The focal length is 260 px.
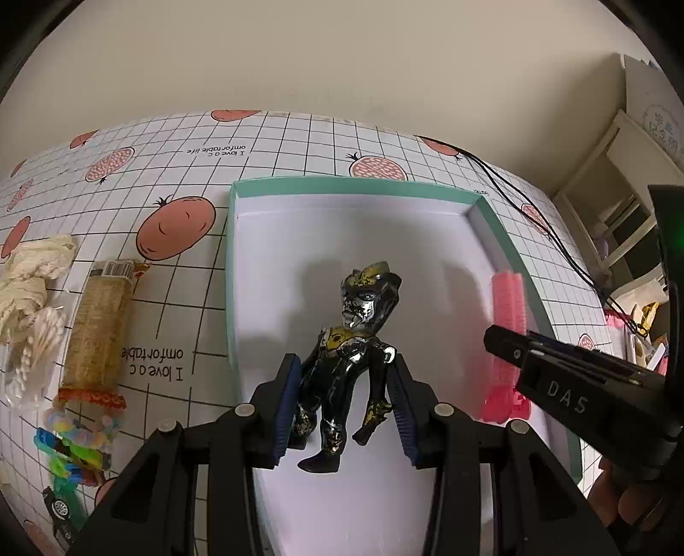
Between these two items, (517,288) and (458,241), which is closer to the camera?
(517,288)

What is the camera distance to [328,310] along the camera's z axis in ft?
0.544

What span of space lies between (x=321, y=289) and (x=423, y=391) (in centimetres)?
10.3

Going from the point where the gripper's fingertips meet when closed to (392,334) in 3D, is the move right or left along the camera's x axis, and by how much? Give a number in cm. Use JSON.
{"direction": "right", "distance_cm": 3.4}

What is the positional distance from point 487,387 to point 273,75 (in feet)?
1.464

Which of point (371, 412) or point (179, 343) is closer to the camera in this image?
point (371, 412)

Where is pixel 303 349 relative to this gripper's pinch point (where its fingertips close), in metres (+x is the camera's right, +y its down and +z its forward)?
(-0.022, -0.003, 0.021)

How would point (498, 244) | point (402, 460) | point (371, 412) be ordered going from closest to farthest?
point (371, 412), point (402, 460), point (498, 244)

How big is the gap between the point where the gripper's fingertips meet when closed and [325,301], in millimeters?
49

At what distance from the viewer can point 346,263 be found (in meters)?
0.185

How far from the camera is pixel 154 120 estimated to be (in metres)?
0.241

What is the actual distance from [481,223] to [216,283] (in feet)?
0.802

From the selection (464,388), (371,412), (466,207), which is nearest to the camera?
(371,412)

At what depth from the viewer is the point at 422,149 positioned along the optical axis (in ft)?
0.997

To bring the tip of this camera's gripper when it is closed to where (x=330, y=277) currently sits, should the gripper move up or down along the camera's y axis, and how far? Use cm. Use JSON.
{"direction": "up", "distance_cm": 4.6}

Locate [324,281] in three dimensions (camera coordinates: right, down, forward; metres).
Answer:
(-0.011, -0.009, 0.175)

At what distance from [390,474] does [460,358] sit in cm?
9.3

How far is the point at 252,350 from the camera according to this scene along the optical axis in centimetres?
14.4

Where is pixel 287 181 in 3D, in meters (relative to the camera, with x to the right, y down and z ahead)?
(-0.040, -0.083, 0.177)

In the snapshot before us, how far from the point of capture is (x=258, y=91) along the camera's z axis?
28.7 cm

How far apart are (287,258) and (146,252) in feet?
0.373

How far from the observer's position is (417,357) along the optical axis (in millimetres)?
163

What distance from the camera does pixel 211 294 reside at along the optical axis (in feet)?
0.514

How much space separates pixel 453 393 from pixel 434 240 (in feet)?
0.425

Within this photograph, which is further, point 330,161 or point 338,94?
point 338,94

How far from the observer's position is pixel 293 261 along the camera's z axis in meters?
0.177

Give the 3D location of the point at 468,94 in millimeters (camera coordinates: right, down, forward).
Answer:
(202, -317, 289)
